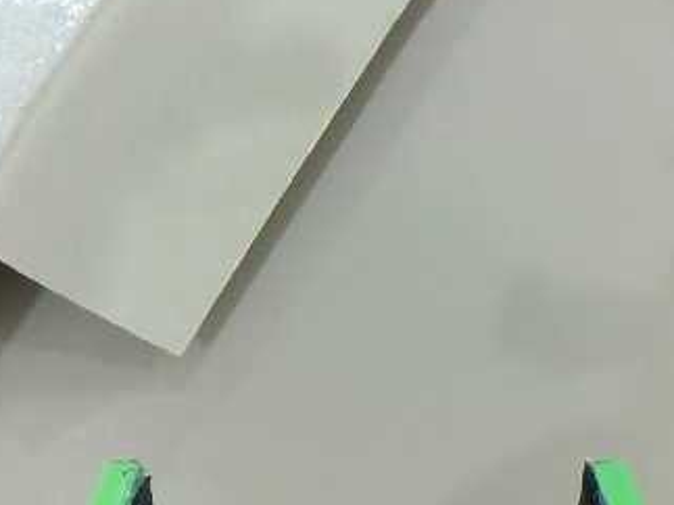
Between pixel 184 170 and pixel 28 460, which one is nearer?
pixel 184 170

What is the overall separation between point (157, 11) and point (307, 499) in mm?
255

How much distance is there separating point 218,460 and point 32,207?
165mm

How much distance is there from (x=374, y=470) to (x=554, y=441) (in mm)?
98

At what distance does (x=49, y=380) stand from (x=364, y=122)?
0.744ft

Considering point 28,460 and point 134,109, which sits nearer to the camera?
point 134,109

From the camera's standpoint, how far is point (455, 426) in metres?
0.388

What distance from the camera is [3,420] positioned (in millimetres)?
398

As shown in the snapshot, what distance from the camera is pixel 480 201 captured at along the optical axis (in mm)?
404

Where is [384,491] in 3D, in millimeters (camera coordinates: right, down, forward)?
(24, 126, 385)

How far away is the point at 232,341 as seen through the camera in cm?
39.9

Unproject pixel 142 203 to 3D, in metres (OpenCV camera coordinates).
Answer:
(-0.089, -0.023, 0.339)

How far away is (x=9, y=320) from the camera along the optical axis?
0.406 m

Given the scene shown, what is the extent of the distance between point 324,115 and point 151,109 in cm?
8.5

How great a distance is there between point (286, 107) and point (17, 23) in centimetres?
19.9

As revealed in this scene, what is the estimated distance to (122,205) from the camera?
0.335 m

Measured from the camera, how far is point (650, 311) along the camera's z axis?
1.286 feet

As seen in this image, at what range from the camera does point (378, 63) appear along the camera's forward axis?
0.416 metres

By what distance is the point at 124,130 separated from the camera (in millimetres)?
328

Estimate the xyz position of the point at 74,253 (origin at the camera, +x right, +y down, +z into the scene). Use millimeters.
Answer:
(-120, 0, 330)

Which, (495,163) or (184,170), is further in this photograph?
(495,163)
